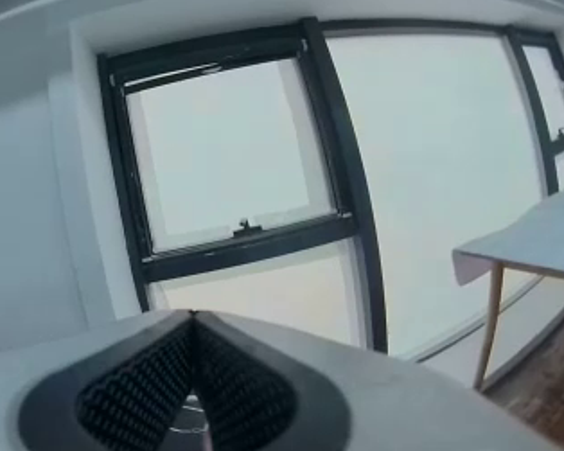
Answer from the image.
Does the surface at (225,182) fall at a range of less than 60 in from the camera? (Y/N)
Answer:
Y.
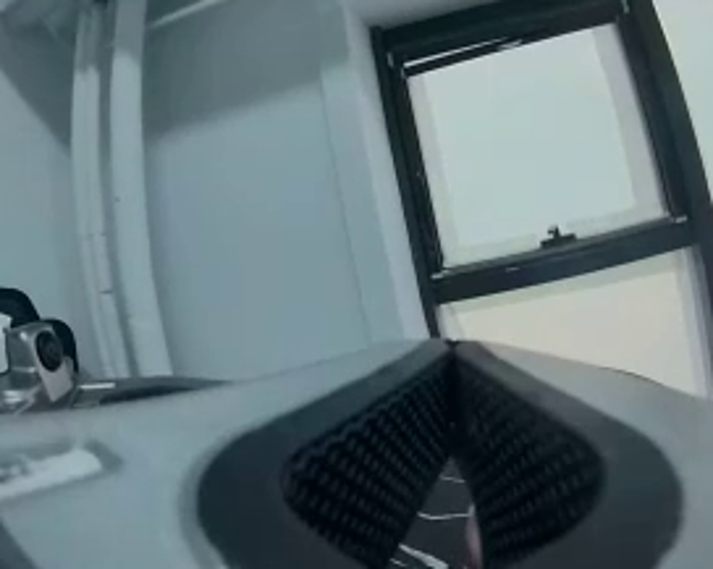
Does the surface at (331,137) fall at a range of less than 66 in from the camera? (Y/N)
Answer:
Y.
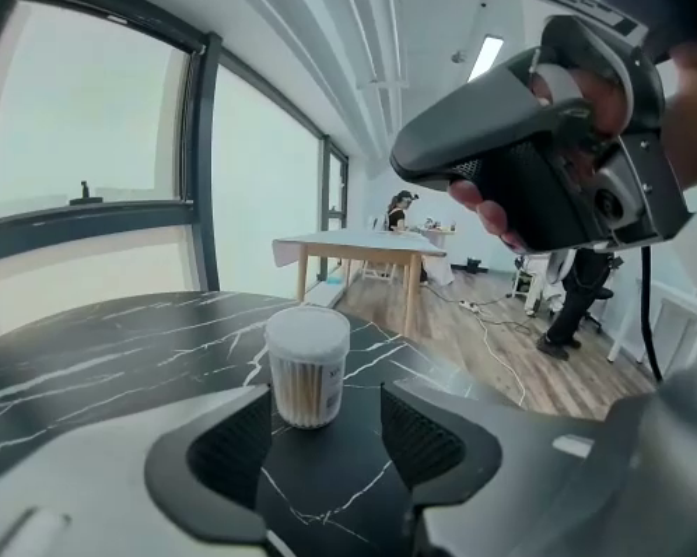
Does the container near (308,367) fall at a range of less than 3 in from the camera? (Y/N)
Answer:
N.
